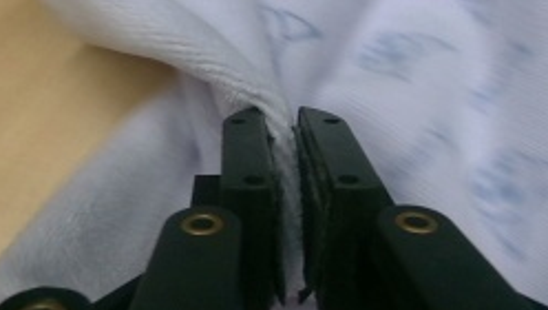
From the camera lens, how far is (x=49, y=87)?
0.154 m

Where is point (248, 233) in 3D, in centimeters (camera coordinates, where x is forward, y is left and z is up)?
(8.3, 0.5, -1.4)

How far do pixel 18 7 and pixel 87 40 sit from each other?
4.3 centimetres

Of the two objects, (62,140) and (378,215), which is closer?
(378,215)

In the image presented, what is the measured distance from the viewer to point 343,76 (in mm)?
144

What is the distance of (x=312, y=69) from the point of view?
146 mm

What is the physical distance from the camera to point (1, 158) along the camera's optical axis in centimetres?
14.3

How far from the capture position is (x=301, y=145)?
0.106 m

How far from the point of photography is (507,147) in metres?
0.134

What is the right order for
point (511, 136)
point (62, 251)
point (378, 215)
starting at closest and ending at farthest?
point (378, 215)
point (62, 251)
point (511, 136)

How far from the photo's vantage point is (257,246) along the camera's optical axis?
0.273 ft

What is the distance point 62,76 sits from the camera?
15.6 centimetres

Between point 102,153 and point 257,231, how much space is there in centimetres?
6.3

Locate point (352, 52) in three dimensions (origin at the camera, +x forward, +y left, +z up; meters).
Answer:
(0.150, -0.024, 0.032)

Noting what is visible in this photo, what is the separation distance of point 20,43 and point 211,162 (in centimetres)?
8.7

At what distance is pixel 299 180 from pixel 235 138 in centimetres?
1.8

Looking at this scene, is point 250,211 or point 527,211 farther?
point 527,211

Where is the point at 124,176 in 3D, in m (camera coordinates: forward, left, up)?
(0.123, 0.039, -0.006)

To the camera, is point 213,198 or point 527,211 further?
point 527,211

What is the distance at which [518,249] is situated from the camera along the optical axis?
118mm

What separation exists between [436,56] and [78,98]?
11.5 centimetres

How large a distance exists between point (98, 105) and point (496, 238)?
121 mm

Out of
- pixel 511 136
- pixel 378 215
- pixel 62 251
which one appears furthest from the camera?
pixel 511 136
